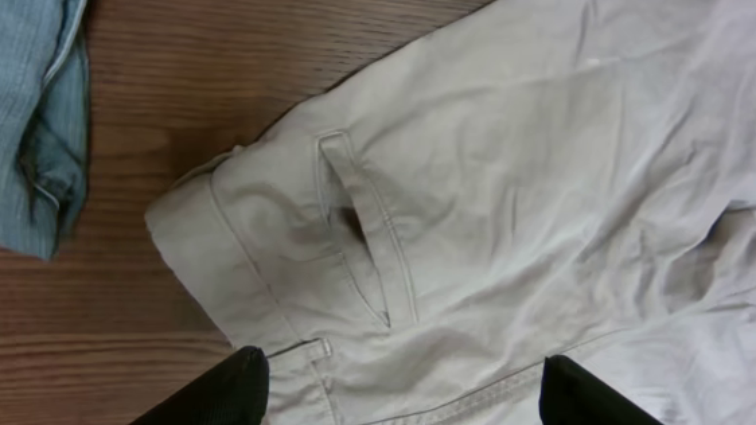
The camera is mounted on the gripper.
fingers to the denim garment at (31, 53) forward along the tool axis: 13.4cm
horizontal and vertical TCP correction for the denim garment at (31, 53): left 16.7cm; up 5.3cm
